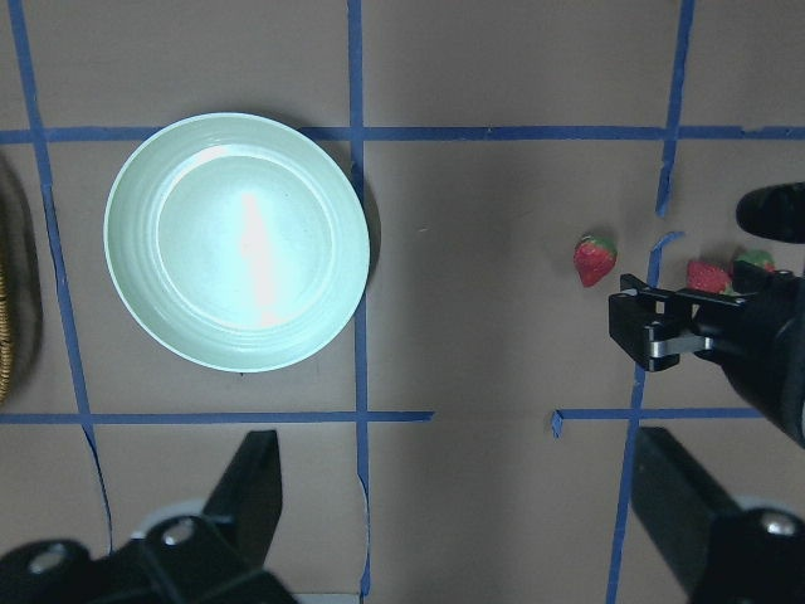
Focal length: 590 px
How far apart sideways are the gripper tips and the plate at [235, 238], and in what direction?
left: 6.2 in
Estimate how much forward motion is left before the fingertips come level with the plate.
12.1 in
Estimate the vertical offset, in the gripper's own frame, from the end-effector axis to the plate.
up: 0.9 in
